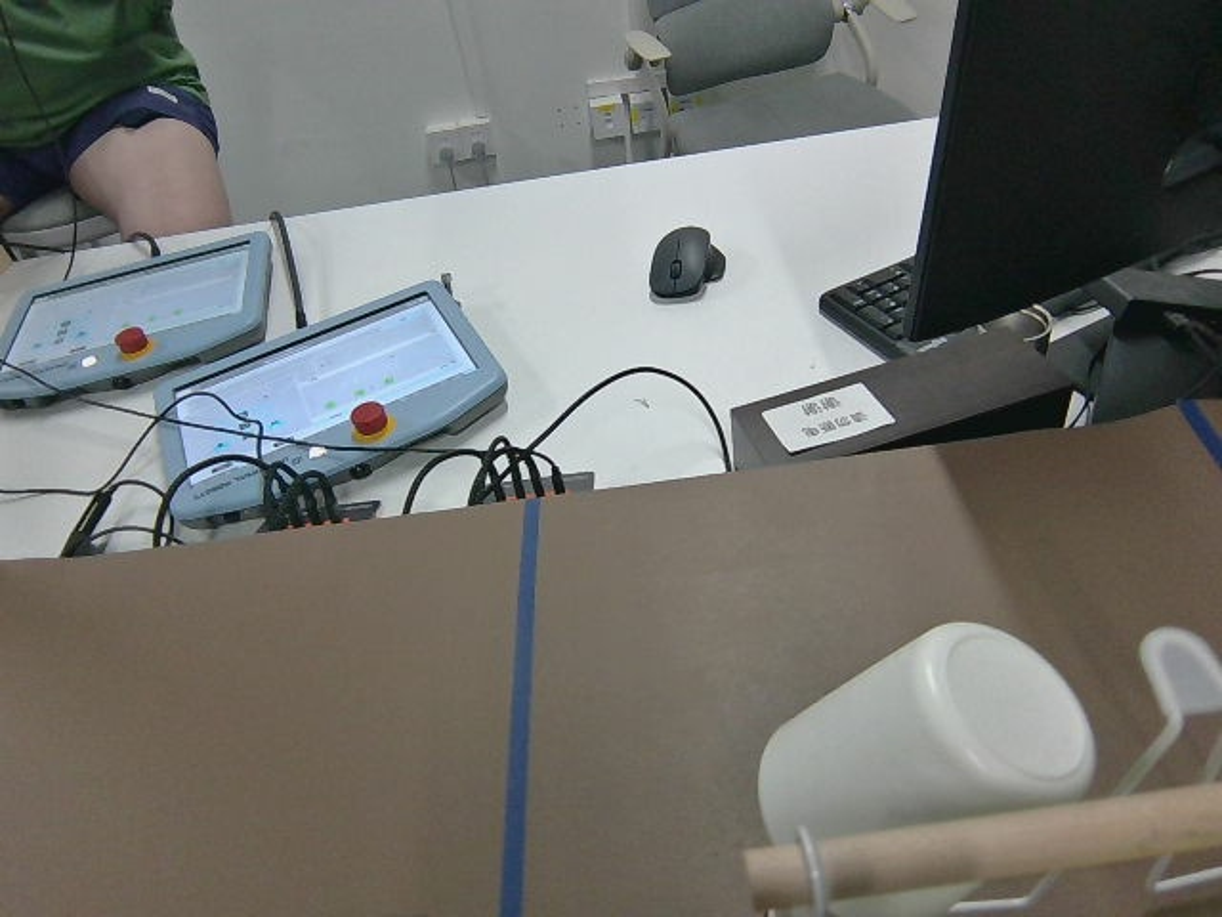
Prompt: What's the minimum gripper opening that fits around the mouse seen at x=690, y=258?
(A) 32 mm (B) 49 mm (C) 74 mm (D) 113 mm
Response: C

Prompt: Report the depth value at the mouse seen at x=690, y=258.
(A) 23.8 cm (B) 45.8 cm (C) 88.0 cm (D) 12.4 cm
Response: C

